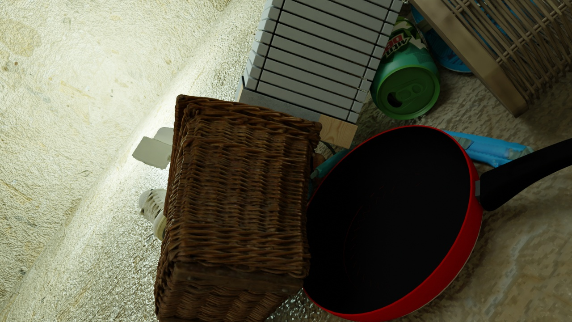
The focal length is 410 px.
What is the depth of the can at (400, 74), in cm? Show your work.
Edge pixels: (404, 17), (404, 119)
Real size parallel to the image plane ≈ 13.3 cm
Size in the image = 119 − 17 = 102 px
Distance = focal length × real size / size in the image = 410 × 13.3 / 102 = 53.5 cm
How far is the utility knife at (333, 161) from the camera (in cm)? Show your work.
Edge pixels: (313, 179), (344, 148)
Real size parallel to the image plane ≈ 5.5 cm
Size in the image = √((344 − 313)² + (179 − 148)²) = 44 px
Distance = focal length × real size / size in the image = 410 × 5.5 / 44 = 51.2 cm
